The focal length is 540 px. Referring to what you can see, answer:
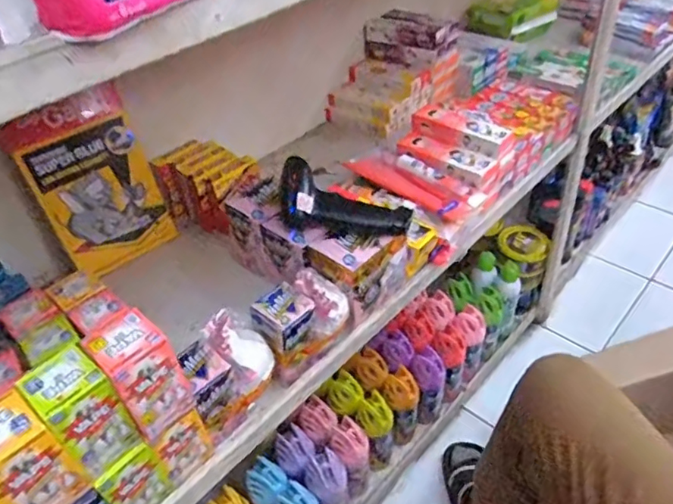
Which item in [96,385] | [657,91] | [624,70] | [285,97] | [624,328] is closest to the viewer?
[96,385]

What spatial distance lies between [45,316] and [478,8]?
3.458 ft

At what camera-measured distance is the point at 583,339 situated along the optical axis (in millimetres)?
1383

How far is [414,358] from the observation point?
961 millimetres

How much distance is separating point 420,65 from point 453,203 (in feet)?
1.367

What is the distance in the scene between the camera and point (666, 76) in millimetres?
1599

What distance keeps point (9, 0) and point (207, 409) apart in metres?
0.371

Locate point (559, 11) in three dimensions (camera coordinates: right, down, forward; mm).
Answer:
(527, -569, 1281)

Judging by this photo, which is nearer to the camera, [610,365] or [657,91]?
[610,365]

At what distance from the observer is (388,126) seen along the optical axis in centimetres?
98.7

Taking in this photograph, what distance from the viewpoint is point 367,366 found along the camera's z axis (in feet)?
3.177

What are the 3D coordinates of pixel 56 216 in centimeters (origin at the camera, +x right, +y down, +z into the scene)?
(-36.1, -4.6, 69.9)

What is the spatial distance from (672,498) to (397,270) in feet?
1.148

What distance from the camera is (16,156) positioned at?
0.651m

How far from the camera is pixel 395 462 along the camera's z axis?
98.8 centimetres

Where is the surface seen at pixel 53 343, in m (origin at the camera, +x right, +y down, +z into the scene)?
(-0.291, 0.095, 0.556)

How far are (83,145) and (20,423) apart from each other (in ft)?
1.359

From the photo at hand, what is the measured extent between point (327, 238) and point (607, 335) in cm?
105.0

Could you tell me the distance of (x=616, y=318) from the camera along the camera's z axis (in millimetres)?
1369

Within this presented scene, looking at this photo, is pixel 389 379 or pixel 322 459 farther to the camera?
pixel 389 379

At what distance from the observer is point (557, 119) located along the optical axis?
0.887 meters

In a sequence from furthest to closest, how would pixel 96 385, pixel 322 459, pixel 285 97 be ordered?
pixel 285 97, pixel 322 459, pixel 96 385
